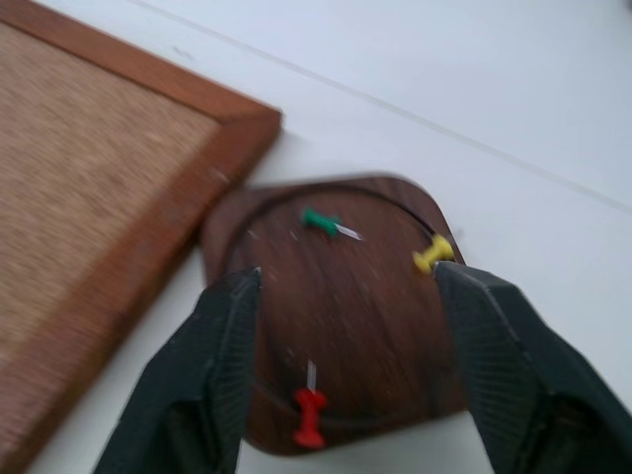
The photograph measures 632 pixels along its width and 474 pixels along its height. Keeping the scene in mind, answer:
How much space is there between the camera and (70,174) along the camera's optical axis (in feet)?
0.43

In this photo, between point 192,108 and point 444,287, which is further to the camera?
point 192,108

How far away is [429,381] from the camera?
0.11 metres

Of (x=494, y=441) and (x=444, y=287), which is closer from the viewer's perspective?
(x=494, y=441)

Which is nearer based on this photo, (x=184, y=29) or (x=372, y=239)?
(x=372, y=239)

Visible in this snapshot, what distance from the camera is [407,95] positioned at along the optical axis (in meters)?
0.20

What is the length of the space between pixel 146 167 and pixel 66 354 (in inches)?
2.59

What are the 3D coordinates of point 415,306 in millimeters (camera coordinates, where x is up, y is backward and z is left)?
(-22, -124, -34)

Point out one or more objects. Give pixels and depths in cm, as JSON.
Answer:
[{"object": "tray", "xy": [341, 307], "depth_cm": 12.1}]

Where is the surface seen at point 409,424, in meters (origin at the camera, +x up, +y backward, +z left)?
(-0.053, -0.108, -0.029)

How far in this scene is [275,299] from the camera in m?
0.12

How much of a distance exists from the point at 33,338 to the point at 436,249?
0.12m

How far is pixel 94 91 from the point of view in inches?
6.06

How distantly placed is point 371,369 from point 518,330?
5.4cm

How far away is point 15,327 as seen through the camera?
104 mm

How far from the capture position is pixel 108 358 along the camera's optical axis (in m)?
0.11

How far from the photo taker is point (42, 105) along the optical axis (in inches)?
5.89

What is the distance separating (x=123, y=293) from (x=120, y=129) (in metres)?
0.07
